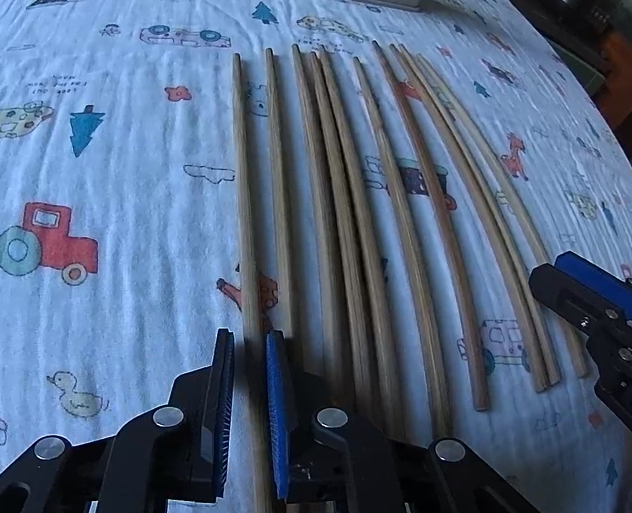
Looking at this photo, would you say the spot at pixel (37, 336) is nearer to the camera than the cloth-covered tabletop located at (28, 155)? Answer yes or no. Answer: Yes
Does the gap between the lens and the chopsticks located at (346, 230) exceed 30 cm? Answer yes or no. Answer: No
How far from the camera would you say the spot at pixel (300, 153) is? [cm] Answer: About 17.5 cm
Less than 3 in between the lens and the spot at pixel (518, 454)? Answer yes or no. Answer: No
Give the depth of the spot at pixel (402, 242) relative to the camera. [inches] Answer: About 6.6 in
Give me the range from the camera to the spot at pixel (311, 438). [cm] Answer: About 7.4 cm
